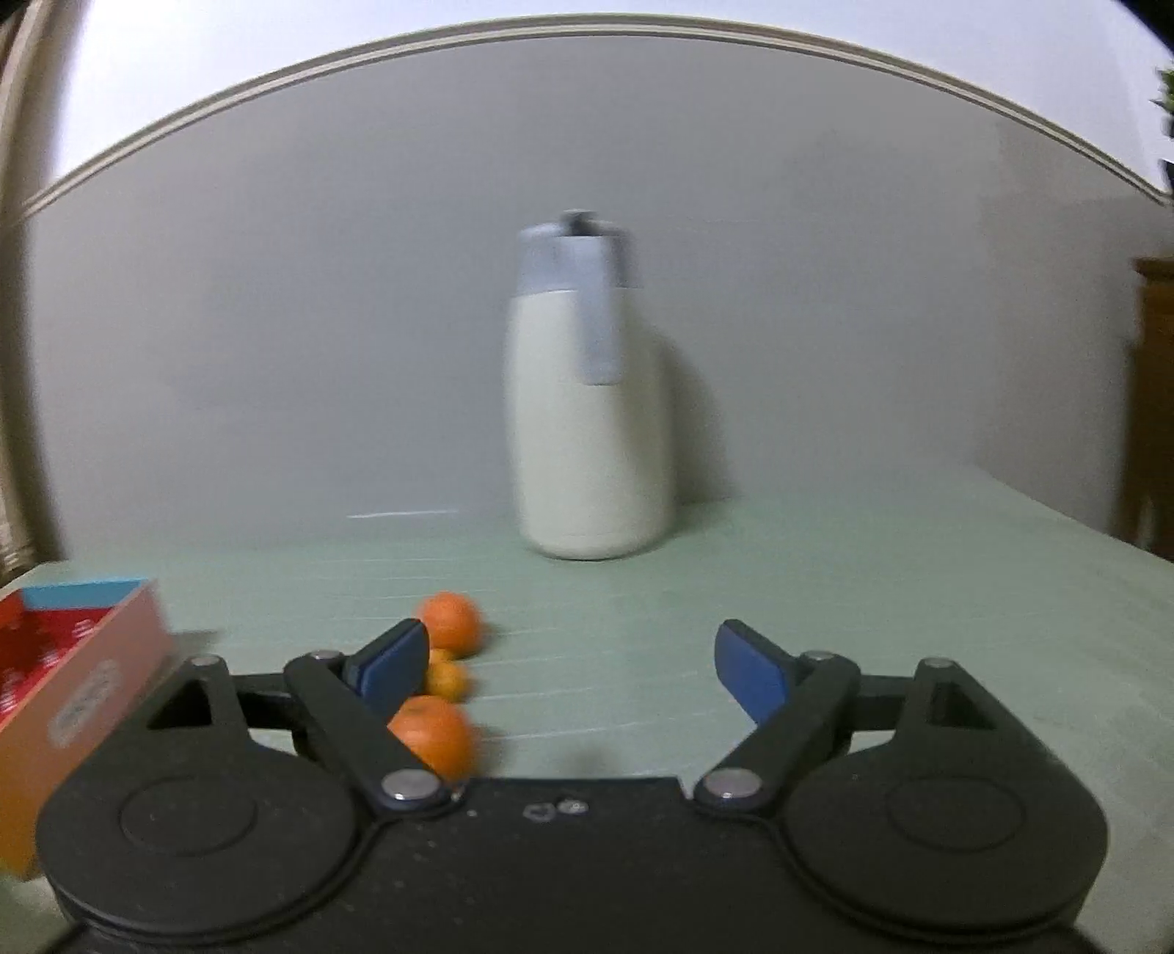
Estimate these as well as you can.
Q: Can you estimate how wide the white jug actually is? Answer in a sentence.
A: The span of the white jug from edge to edge is 12.9 centimeters.
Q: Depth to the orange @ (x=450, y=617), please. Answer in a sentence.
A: The orange @ (x=450, y=617) has a depth from the camera of 30.6 centimeters.
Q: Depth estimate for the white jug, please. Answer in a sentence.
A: The distance from the camera to the white jug is 42.5 centimeters.
